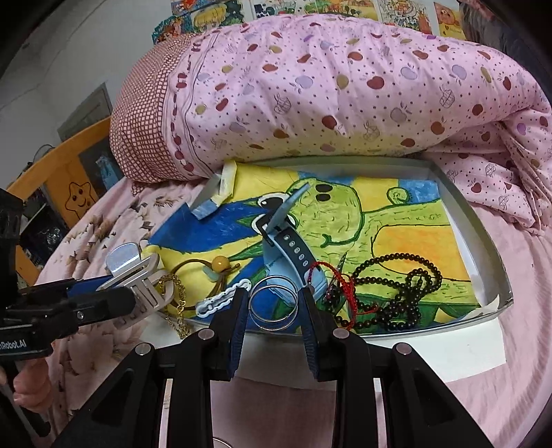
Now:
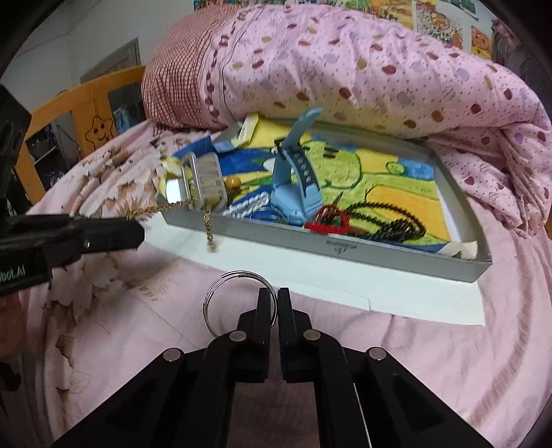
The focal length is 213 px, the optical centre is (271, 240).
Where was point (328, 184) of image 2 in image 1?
[328, 240]
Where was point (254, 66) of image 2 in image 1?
[218, 108]
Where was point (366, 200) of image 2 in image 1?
[373, 254]
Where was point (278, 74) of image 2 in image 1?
[248, 114]
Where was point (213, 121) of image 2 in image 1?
[189, 174]
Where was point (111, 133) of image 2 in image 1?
[91, 197]
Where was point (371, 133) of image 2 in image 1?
[364, 157]
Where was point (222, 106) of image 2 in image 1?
[194, 158]
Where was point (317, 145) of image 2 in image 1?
[308, 184]
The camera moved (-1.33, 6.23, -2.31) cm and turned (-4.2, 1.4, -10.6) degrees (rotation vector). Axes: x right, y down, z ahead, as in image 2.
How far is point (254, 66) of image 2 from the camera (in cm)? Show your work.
Match in image 1: (218, 108)
Lens distortion: too large to triangulate
Estimated depth ≈ 23.7 cm
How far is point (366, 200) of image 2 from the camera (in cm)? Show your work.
Match in image 1: (373, 254)
Lens distortion: too large to triangulate
Estimated depth ≈ 22.3 cm
